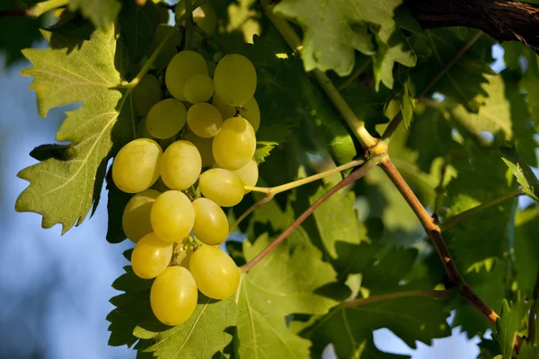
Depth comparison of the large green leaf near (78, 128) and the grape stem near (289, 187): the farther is the grape stem.
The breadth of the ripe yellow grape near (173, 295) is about 1.7 cm.
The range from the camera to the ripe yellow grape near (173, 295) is 33.0 cm.
